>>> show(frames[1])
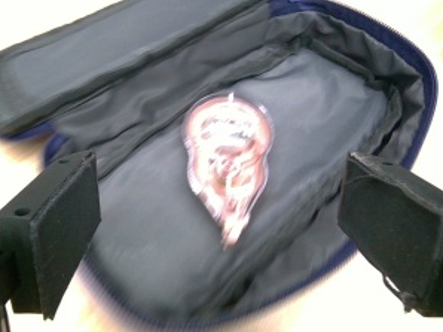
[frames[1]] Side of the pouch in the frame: left.
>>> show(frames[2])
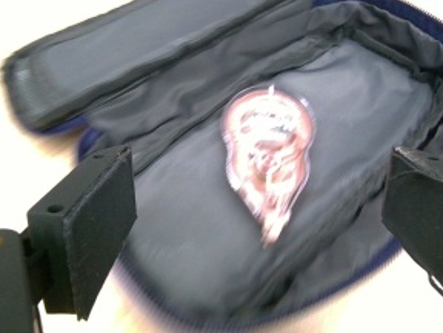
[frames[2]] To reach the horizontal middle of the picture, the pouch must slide right.
